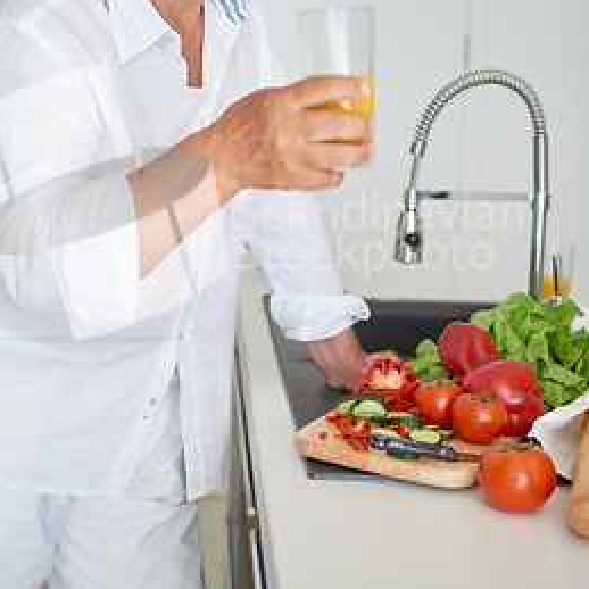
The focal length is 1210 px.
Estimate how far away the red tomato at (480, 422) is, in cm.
131.8
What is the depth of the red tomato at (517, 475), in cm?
115.5
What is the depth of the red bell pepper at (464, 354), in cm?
152.6
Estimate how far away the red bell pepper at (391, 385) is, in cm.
146.0
